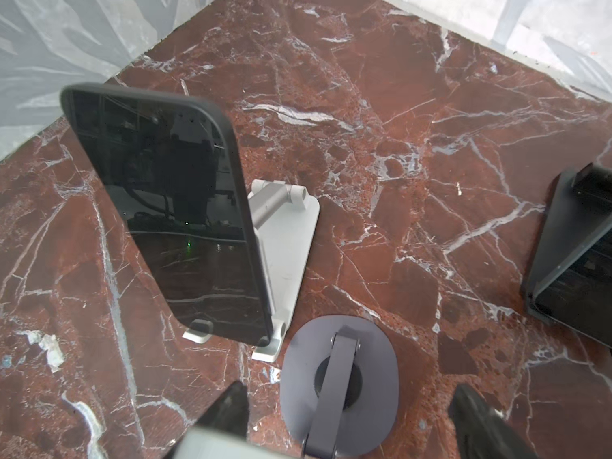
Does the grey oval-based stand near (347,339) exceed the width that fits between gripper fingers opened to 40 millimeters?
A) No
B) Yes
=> B
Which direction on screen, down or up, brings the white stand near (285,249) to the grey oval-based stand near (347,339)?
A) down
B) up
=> A
